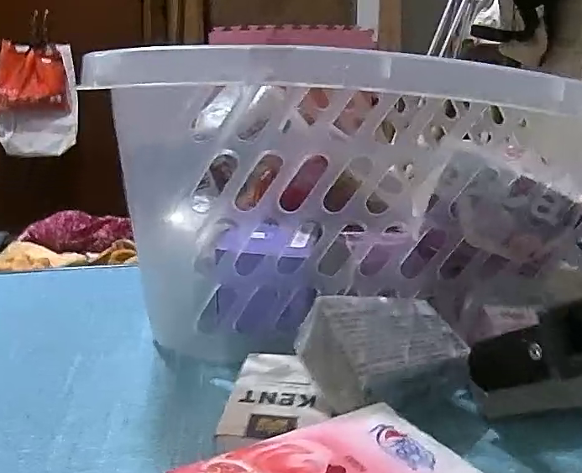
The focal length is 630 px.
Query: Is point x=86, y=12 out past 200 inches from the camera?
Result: no
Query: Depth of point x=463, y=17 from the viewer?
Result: The depth is 68.7 inches.
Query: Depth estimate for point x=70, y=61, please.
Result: It's about 87.3 inches away.
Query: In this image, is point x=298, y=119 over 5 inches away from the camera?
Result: yes
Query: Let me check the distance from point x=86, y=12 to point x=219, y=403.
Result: Close to 91.1 inches.
